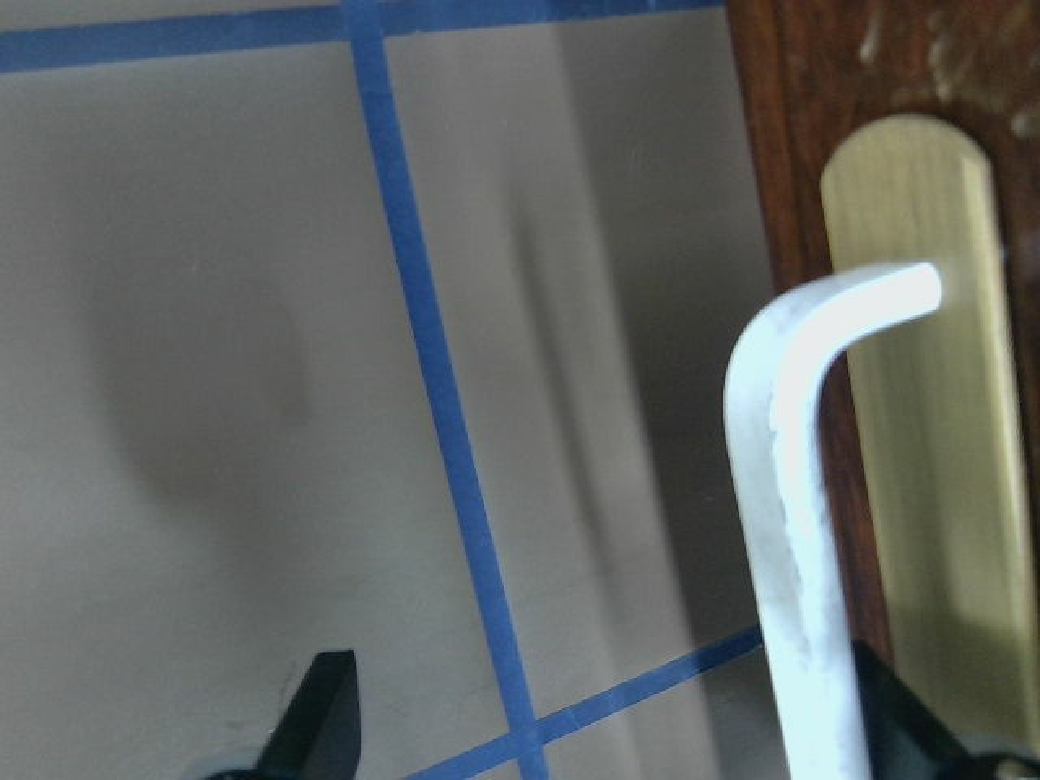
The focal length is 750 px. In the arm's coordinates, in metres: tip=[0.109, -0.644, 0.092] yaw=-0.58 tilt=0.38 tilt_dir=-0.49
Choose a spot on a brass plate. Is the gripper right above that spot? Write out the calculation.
Brass plate: at (951, 441)
Going straight down, the gripper lands at: (456, 547)
Gap right in the picture ≈ 0.054 m
Gap up in the picture ≈ 0.049 m
Picture right, in the arm's axes = (cos(yaw), sin(yaw)) = (cos(-0.58), sin(-0.58)) = (0.836, -0.548)
Picture up, in the arm's axes = (-sin(yaw), cos(yaw)) = (0.548, 0.836)
Move = gap right × picture right + gap up × picture up = 0.054 × (0.836, -0.548) + 0.049 × (0.548, 0.836) = (0.072, 0.011) m
Goal = tip + move = (0.109, -0.644) + (0.072, 0.011) = (0.181, -0.633) m
Distance to move = √(0.072² + 0.011²) = 0.073 m
Lined up (within 0.02 m)? 0.073 ≥ 0.02, so no
